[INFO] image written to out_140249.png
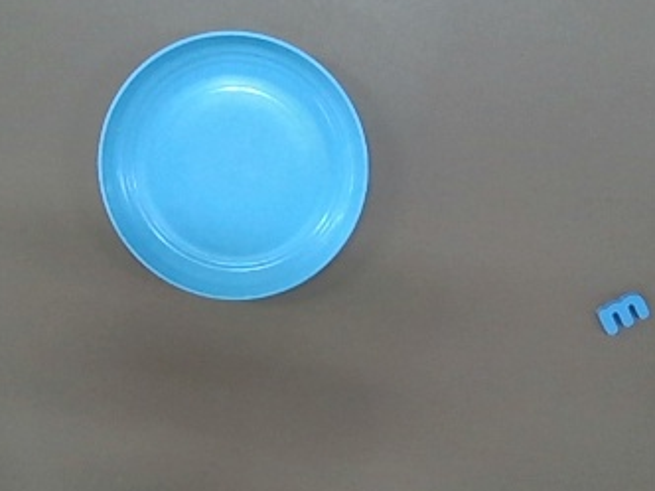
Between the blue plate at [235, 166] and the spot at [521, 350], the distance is 27.3 centimetres.
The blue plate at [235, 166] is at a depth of 57.5 centimetres.
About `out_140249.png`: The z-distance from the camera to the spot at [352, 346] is 61.9 centimetres.
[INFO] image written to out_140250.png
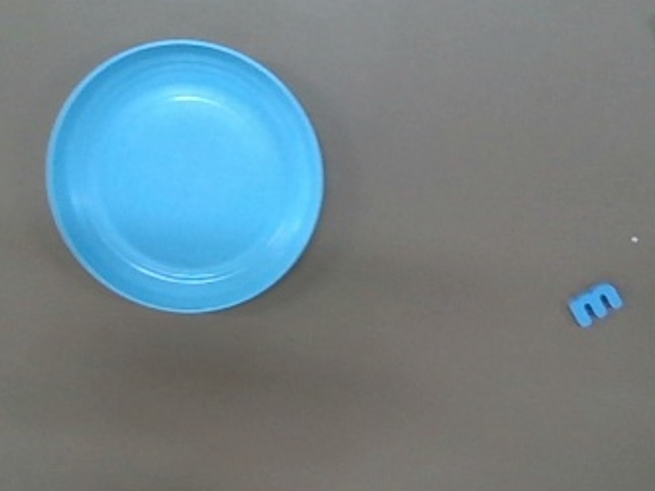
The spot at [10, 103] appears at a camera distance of 55.0 centimetres.
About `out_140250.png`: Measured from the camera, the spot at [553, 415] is 62.9 centimetres away.
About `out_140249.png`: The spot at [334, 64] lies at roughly 56.8 centimetres from the camera.
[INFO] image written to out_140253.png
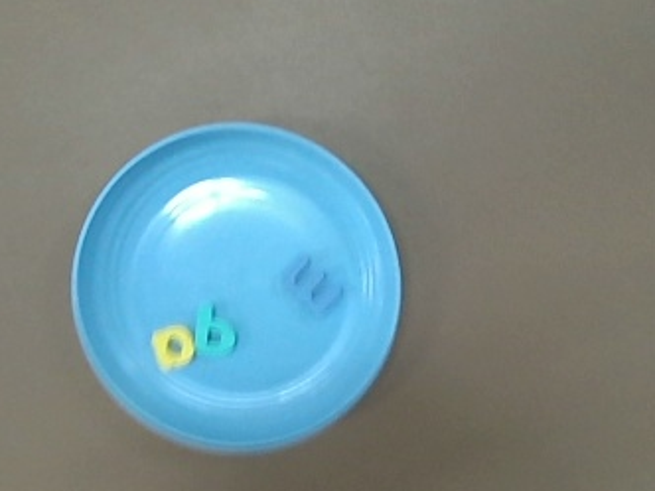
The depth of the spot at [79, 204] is 47.6 centimetres.
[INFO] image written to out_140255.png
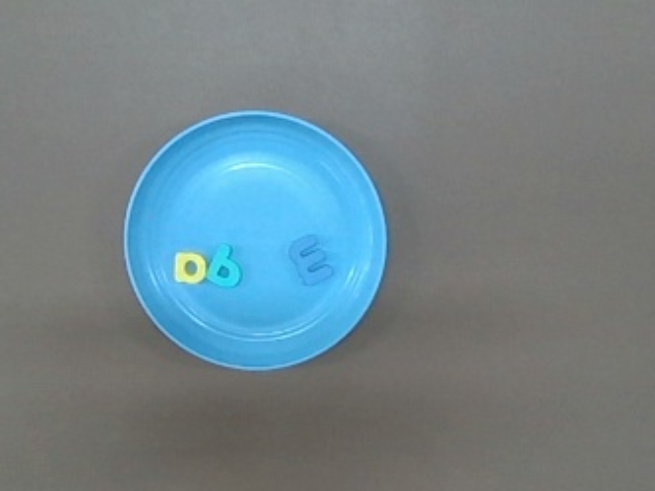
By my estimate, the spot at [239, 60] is 57.8 centimetres from the camera.
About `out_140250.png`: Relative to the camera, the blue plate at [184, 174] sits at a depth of 56.3 centimetres.
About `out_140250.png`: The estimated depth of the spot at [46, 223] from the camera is 57.1 centimetres.
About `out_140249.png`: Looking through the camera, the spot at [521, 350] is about 62.7 centimetres away.
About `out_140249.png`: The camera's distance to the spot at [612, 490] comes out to 66.0 centimetres.
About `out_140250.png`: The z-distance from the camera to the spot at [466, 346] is 61.2 centimetres.
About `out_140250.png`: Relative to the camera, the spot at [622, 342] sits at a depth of 61.9 centimetres.
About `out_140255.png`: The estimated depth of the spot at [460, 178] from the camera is 60.0 centimetres.
